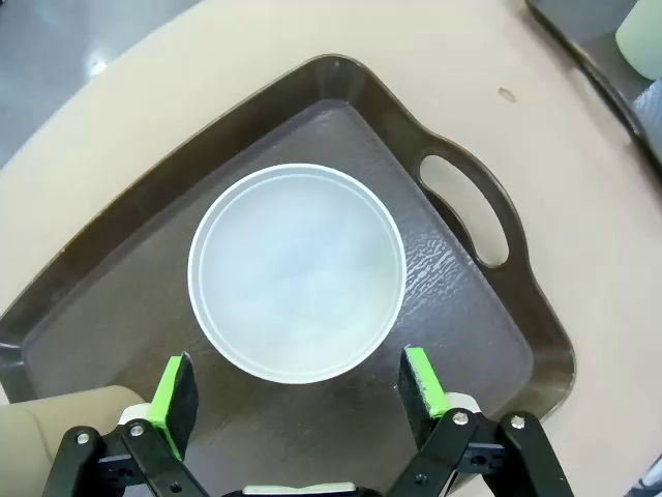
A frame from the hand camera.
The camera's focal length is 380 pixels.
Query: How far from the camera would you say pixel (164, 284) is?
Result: Maybe 24.9cm.
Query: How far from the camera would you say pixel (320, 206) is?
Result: Maybe 21.5cm.
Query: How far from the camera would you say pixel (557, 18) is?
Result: Maybe 24.7cm.
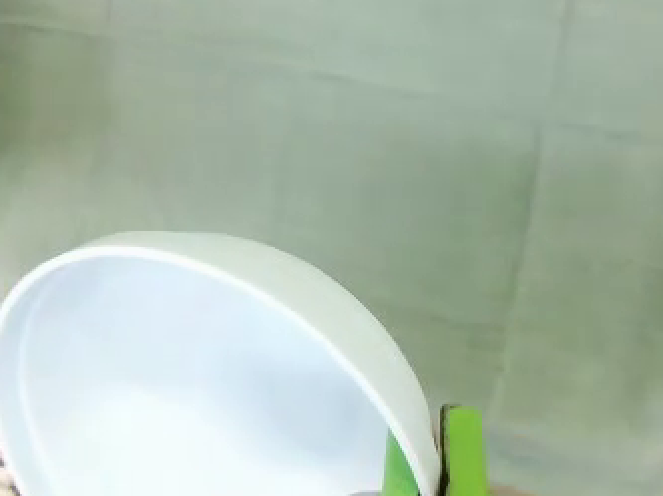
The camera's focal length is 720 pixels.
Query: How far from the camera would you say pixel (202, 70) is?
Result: Maybe 33.4cm.
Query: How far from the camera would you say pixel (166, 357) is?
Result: Maybe 16.1cm.
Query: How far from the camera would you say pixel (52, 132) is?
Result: Maybe 36.5cm.
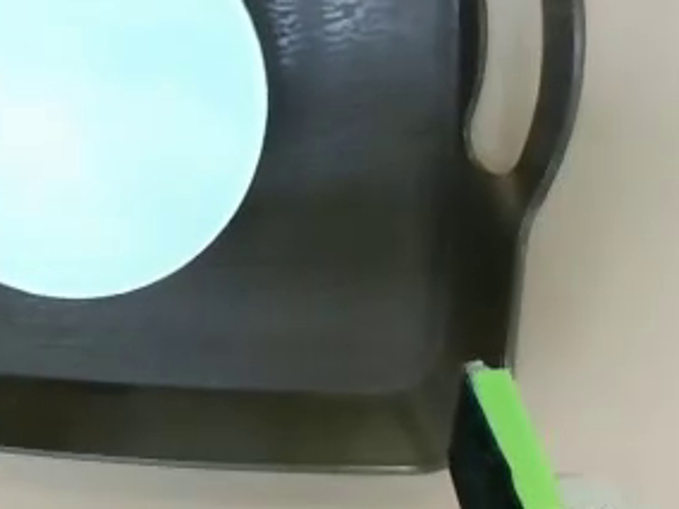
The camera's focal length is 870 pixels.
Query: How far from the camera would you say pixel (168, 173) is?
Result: Maybe 23.1cm.
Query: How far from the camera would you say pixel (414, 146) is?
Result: Maybe 28.2cm.
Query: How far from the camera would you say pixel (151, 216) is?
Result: Maybe 23.4cm.
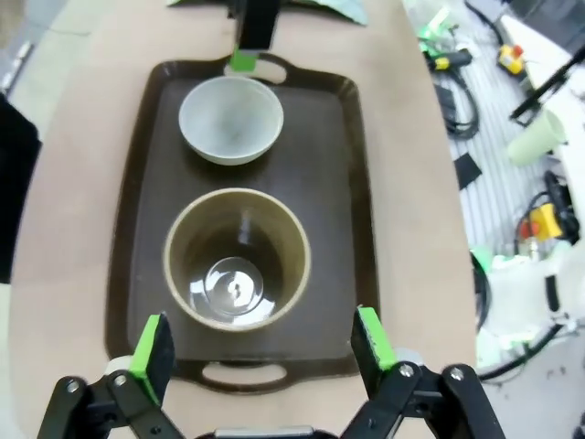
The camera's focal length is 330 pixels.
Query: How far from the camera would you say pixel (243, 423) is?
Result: Maybe 29.9cm.
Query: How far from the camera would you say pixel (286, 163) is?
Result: Maybe 39.9cm.
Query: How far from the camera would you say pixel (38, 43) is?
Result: Maybe 137.1cm.
